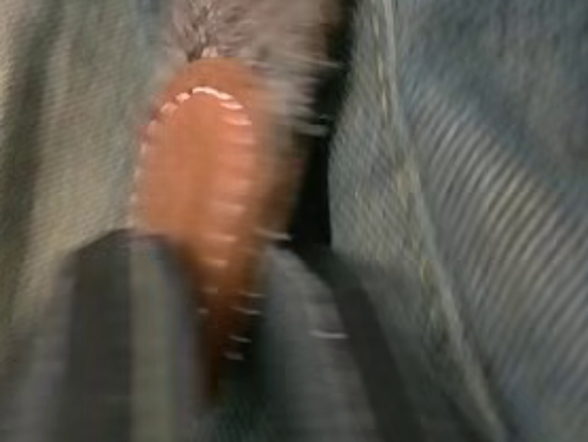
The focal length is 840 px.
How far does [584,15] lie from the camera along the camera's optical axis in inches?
3.56

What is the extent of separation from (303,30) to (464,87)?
0.020 metres

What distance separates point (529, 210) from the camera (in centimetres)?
8.5

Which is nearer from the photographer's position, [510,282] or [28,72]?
[510,282]

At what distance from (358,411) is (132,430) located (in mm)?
18

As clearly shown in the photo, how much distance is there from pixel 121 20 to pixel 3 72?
0.020 meters

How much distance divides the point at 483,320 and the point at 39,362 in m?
0.044

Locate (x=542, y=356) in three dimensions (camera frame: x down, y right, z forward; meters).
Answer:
(0.013, 0.023, 0.082)

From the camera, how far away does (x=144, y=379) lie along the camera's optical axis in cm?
6.6

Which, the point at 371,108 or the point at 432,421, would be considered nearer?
the point at 432,421

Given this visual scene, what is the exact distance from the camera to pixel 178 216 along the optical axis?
0.309 feet

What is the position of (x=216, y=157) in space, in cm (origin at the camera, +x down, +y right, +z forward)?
(-0.7, -0.9, 9.5)

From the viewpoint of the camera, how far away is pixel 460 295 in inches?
3.48

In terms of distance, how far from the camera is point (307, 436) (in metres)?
0.069

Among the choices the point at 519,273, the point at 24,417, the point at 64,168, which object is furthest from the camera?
the point at 64,168

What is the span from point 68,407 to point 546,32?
0.202ft

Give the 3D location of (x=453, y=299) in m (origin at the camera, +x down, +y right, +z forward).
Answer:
(0.008, 0.016, 0.089)

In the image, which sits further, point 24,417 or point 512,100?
point 512,100

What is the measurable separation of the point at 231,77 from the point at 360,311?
35mm

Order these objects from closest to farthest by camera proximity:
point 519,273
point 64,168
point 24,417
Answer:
point 24,417, point 519,273, point 64,168

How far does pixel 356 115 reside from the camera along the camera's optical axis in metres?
0.099

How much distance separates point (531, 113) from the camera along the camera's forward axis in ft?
0.294

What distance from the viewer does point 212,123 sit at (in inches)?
3.80
